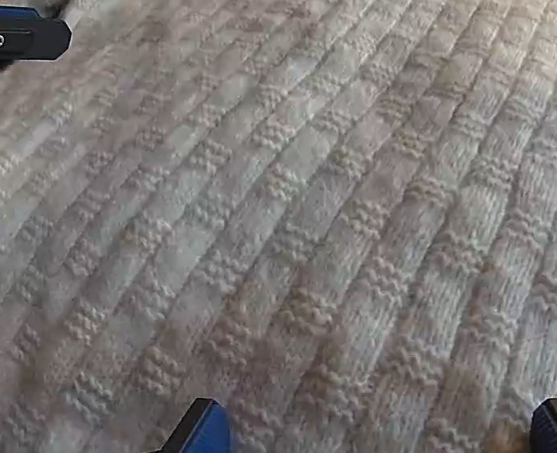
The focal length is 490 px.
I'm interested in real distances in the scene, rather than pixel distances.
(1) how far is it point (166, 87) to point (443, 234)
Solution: 5.7 inches.
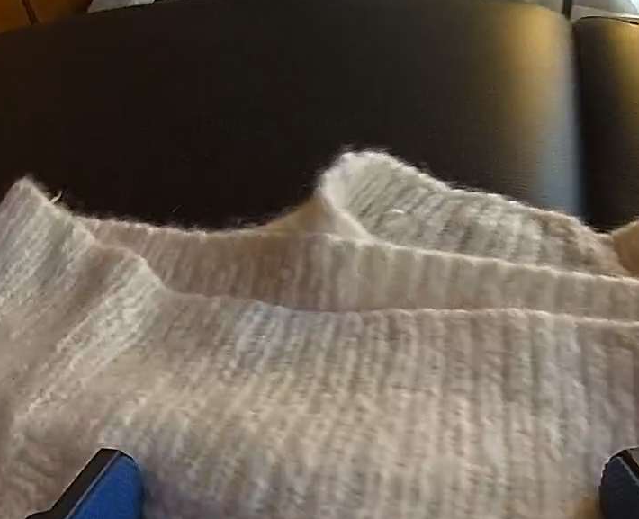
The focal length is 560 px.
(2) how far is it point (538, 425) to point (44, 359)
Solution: 5.2 inches.
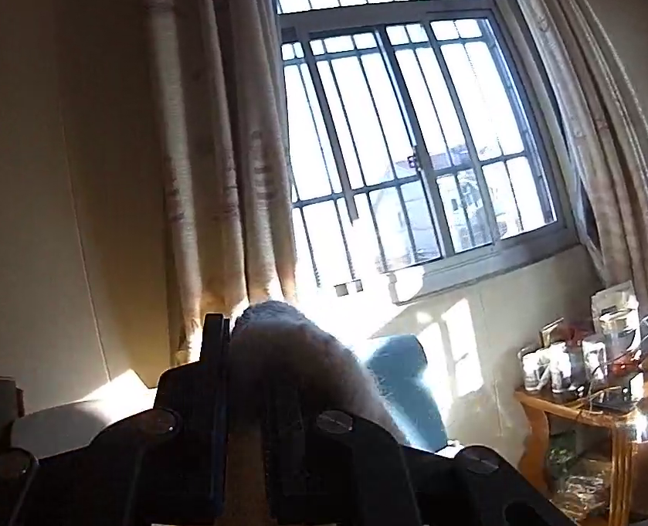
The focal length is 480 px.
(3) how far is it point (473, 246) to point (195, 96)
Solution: 41.6 inches.
